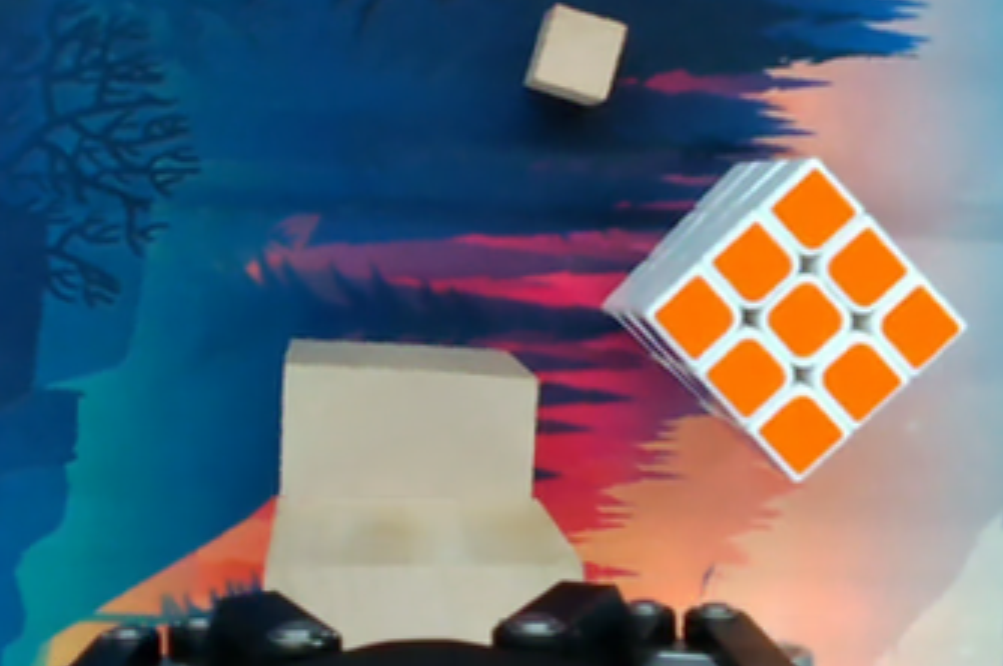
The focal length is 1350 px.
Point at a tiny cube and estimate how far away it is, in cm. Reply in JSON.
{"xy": [578, 43], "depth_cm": 34.8}
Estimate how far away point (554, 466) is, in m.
0.37
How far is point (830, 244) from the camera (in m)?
0.32
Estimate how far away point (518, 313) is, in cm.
37.0
